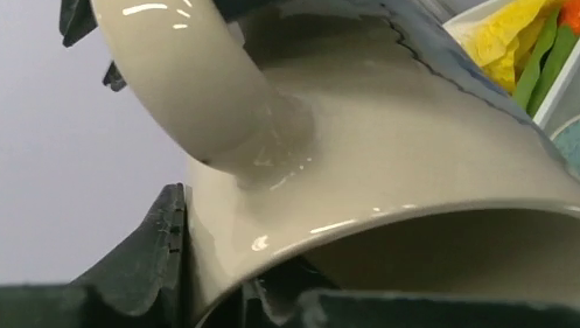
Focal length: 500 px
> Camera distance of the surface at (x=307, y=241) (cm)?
8.2 cm
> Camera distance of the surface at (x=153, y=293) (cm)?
7.0 cm
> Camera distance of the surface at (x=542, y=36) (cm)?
54.0 cm
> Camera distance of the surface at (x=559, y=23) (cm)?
54.0 cm
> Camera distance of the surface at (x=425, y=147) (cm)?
9.2 cm
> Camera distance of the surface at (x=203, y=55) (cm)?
7.7 cm
